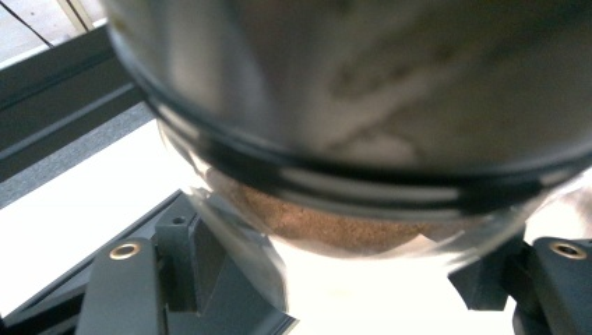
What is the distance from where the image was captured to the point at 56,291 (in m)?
0.320

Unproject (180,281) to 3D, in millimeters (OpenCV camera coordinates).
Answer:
(-28, 27, 72)

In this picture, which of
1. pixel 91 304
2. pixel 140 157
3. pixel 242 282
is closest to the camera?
pixel 91 304

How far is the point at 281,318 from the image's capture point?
30.2 cm

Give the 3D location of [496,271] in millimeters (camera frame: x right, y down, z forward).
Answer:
(48, 25, 73)

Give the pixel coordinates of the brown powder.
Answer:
(335,226)

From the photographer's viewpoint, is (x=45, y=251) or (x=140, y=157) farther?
(x=140, y=157)

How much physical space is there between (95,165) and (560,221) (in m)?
0.600

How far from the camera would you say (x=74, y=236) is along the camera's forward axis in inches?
13.88

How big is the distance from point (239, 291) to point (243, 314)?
0.92 inches

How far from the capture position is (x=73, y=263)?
33.7 cm

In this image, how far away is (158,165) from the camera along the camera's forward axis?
40.6 cm

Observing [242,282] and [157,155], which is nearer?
[242,282]

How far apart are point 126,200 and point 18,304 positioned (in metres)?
0.142

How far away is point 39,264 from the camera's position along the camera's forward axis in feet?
1.102

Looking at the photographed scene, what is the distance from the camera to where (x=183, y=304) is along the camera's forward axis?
0.073 metres

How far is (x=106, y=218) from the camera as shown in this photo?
364 millimetres
